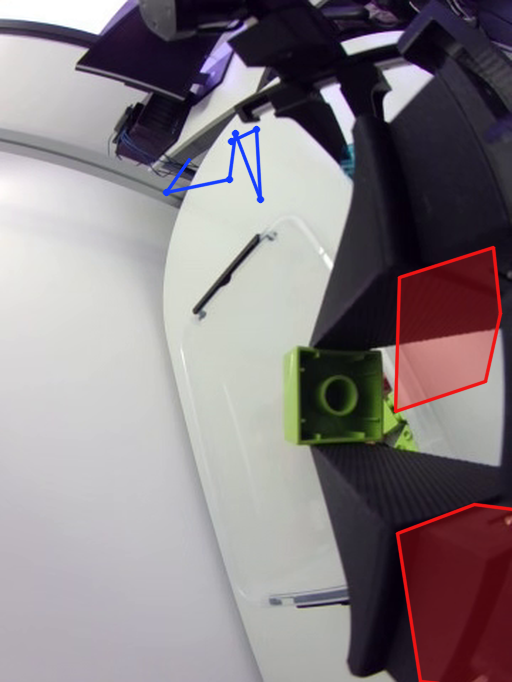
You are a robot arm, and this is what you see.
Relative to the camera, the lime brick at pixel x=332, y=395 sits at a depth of 104 millimeters.
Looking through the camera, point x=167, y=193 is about 890 millimeters away.
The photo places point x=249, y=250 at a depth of 282 millimeters.
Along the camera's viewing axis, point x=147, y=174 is 836 millimeters out.
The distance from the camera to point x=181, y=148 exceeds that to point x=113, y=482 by 682 millimeters.
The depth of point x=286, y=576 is 214 millimeters.
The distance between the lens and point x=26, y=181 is 878 millimeters.
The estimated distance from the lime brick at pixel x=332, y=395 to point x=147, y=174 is 963 millimeters.
